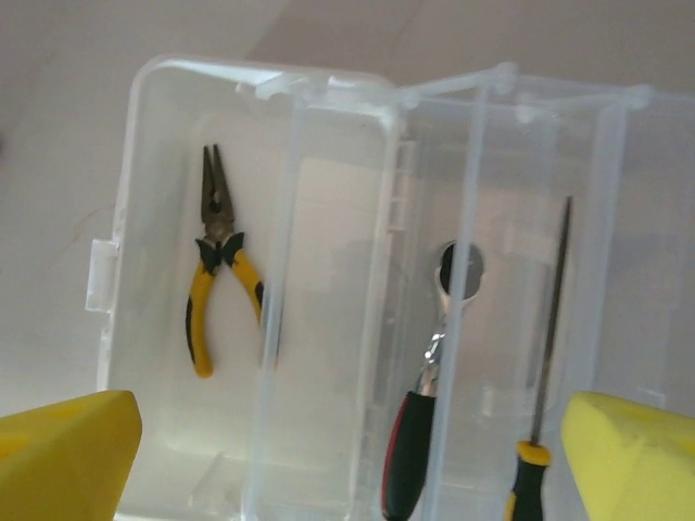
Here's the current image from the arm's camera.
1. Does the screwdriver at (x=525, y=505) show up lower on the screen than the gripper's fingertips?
Yes.
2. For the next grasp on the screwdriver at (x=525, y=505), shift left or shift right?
The answer is right.
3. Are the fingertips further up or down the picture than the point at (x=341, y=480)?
The fingertips are further up in the picture.
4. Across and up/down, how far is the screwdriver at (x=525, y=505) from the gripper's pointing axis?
You'd move 7cm to the right and 10cm down.
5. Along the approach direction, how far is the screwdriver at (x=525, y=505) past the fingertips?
5cm ahead.
